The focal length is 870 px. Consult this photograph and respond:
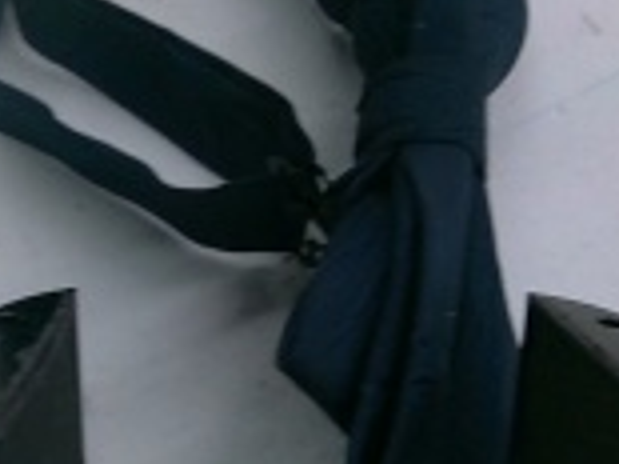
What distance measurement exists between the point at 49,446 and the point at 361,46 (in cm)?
8.4

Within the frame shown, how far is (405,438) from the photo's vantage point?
0.094 m

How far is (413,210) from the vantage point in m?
0.112

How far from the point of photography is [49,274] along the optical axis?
0.433 feet

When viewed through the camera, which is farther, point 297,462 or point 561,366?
point 297,462

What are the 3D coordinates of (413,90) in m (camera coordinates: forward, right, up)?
(0.129, 0.014, 0.020)

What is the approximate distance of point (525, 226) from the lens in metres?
0.157

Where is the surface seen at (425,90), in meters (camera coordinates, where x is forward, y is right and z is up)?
(0.129, 0.016, 0.020)

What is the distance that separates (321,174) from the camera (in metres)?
0.129

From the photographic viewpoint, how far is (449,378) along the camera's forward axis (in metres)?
0.100

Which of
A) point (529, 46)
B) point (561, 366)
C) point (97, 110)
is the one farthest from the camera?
point (529, 46)

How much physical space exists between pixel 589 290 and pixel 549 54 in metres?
0.051

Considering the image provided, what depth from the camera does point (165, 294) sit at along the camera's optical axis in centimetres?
13.5

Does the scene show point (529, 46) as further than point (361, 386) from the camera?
Yes

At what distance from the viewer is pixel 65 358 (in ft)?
0.295

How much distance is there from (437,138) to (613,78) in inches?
2.83
